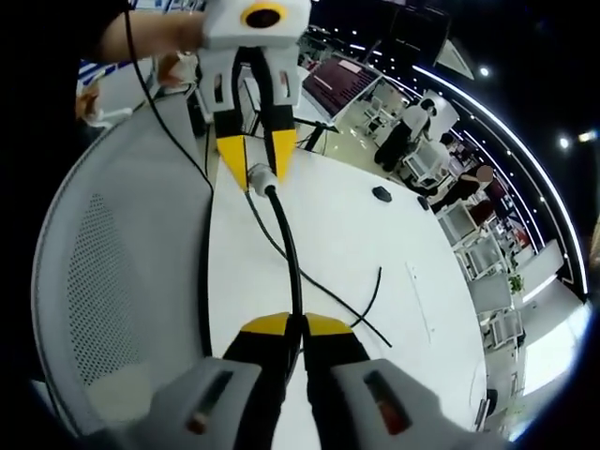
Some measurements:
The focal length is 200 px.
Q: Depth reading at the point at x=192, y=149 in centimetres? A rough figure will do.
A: 30 cm
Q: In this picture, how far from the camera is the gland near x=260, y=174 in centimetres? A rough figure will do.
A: 15 cm
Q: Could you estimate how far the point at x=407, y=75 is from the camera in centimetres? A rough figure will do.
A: 368 cm
